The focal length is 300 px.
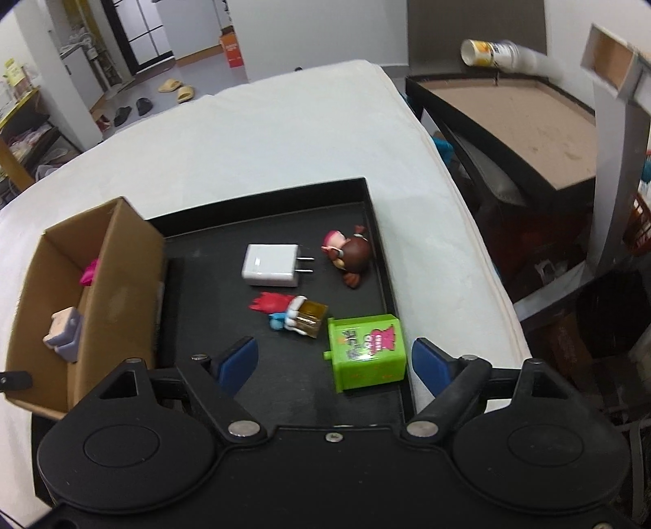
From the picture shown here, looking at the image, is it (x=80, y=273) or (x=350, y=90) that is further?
(x=350, y=90)

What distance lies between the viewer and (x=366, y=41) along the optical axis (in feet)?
3.886

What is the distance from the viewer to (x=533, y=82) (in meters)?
0.503

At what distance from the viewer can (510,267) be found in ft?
1.739

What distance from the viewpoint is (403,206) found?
0.978 ft

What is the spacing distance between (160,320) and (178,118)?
17.32 inches

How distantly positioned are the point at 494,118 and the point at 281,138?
0.352 metres

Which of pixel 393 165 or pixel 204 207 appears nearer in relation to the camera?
pixel 204 207

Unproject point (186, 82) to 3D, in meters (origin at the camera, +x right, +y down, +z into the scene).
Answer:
(-1.057, -1.332, 1.673)

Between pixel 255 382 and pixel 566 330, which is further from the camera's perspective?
pixel 566 330

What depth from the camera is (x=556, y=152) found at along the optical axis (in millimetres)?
356

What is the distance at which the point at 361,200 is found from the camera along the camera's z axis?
0.308 metres

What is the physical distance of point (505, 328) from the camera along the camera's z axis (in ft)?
0.734

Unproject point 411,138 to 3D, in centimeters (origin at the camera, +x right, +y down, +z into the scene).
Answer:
(10.1, -17.0, 35.9)

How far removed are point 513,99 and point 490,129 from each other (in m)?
0.184

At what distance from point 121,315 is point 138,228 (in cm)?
8.6

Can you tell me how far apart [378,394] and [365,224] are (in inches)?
6.28

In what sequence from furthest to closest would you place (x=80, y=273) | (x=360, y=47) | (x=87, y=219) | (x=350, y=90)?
(x=360, y=47) → (x=350, y=90) → (x=80, y=273) → (x=87, y=219)

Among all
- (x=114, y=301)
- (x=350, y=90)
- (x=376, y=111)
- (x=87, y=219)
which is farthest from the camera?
(x=350, y=90)

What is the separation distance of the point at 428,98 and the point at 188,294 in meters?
0.444

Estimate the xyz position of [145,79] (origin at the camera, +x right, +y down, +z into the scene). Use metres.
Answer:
(-1.728, -1.742, 1.971)

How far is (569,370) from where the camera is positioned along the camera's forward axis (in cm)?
46.8

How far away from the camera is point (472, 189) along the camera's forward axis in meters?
0.383
